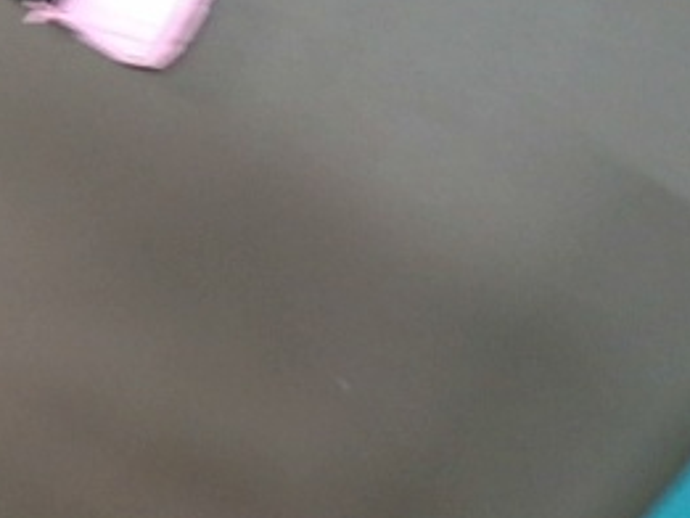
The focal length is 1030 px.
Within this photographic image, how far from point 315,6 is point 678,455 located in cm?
24.5

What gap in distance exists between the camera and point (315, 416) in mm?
451

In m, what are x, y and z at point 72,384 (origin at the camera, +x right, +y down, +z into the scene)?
(-0.121, 0.056, 0.443)

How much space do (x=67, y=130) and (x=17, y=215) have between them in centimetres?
4.3

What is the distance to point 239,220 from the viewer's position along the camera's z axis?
431 millimetres

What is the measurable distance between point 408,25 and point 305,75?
0.044 meters

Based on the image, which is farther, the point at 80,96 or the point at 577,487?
the point at 577,487

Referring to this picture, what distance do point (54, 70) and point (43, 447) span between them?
6.62 inches

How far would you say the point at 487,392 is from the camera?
0.453 metres

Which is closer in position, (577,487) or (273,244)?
(273,244)

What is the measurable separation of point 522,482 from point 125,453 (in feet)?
0.578

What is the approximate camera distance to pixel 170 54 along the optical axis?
41.1 cm

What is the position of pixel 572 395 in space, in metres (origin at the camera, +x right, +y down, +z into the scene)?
(0.095, 0.059, 0.455)

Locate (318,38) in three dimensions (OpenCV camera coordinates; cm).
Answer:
(-1.2, -8.7, 41.8)

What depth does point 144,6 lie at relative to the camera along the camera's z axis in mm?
389

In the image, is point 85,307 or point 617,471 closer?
point 85,307

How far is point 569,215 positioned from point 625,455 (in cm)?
11.0

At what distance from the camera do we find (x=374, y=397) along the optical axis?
17.75 inches

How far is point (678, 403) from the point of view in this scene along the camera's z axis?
0.458m

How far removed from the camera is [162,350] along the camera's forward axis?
0.441 m

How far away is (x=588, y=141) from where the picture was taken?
0.432 metres
